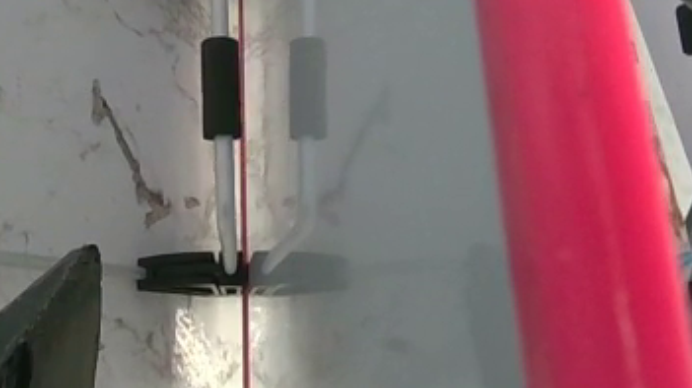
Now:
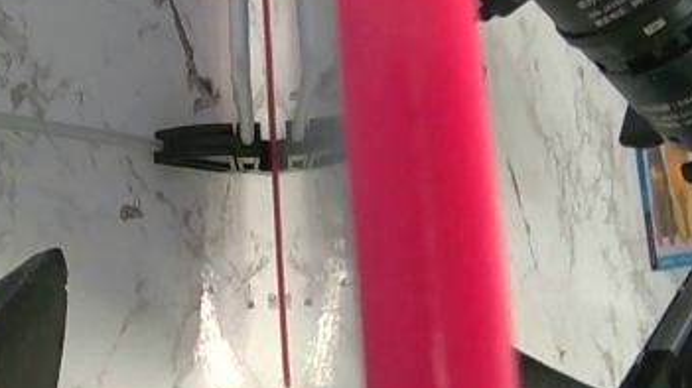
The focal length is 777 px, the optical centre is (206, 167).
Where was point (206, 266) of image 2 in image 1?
[174, 386]
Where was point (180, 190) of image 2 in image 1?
[139, 312]
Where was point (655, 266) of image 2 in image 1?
hidden
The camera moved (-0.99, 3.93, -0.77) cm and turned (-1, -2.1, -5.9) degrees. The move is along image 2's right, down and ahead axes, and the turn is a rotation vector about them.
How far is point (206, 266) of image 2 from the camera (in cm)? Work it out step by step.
Same point in image 1: (174, 386)
Lens distortion: small
Corrected for the turn = (174, 386) rotated by (1, 2.1, 5.9) degrees = (181, 368)
Disparity in y = 368 − 266 = 102 px
Pixels from centre = 368 − 167 = 201 px
Depth = (focal length × move down − pixels from centre × move ahead) / disparity = (777 × 3.93 − 201 × (-0.77)) / 102 = (3053.61 − (-154.77)) / 102 = 3208.38 / 102 = 31.5 cm
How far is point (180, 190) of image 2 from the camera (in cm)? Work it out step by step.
Same point in image 1: (139, 312)
Lens distortion: small
Corrected for the turn = (139, 312) rotated by (1, 2.1, 5.9) degrees = (154, 292)
Disparity in y = 292 − 190 = 102 px
Pixels from centre = 292 − 167 = 125 px
Depth = (focal length × move down − pixels from centre × move ahead) / disparity = (777 × 3.93 − 125 × (-0.77)) / 102 = (3053.61 − (-96.25)) / 102 = 3149.86 / 102 = 30.9 cm
